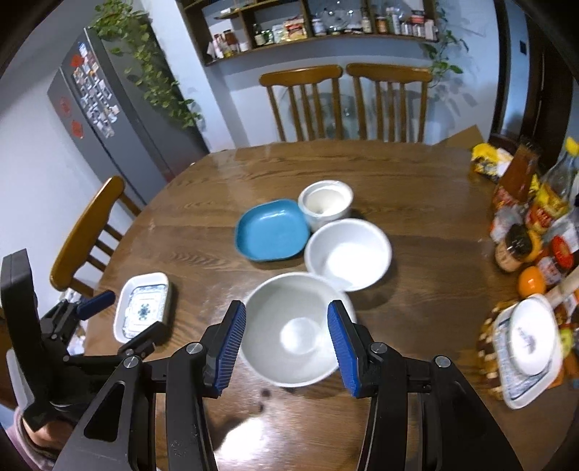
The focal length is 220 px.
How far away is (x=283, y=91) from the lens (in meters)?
1.115

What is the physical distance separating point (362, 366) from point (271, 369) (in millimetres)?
205

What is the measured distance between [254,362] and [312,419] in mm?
109

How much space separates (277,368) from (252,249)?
0.215 meters

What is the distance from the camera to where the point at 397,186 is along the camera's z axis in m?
0.415

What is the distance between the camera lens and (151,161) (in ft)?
3.561

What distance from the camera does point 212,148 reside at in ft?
4.777

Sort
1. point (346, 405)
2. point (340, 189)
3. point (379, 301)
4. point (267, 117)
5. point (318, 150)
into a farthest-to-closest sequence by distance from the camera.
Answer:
point (267, 117) → point (318, 150) → point (340, 189) → point (379, 301) → point (346, 405)

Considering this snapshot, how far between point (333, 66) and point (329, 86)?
20.4cm

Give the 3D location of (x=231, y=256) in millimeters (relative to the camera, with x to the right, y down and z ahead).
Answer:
(-105, 16, 405)

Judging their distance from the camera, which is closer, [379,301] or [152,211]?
[379,301]

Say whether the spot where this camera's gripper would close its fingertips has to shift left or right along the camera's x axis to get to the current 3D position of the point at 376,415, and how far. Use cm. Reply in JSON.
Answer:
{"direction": "right", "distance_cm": 2.5}

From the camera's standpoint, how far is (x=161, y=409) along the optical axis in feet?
0.826

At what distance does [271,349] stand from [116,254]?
55.1 cm

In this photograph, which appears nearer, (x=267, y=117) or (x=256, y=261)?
(x=256, y=261)

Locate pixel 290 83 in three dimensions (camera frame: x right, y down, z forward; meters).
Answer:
(0.015, -0.861, 0.935)

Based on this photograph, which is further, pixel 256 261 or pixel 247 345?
pixel 256 261

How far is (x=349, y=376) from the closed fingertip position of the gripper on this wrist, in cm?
6.1

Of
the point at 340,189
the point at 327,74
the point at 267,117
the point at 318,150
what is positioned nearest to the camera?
the point at 340,189

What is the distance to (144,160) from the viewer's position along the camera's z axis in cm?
107.7

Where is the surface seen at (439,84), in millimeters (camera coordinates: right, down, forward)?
(868, -937, 789)

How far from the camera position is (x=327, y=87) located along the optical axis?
1.020 meters

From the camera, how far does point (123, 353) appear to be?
0.119 meters

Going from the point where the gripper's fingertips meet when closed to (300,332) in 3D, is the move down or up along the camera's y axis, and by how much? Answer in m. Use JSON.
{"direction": "down", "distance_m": 0.079}

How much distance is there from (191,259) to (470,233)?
1.799ft

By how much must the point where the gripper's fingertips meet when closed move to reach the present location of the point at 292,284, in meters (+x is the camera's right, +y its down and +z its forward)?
(0.006, 0.012, 0.162)

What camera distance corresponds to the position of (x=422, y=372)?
0.217ft
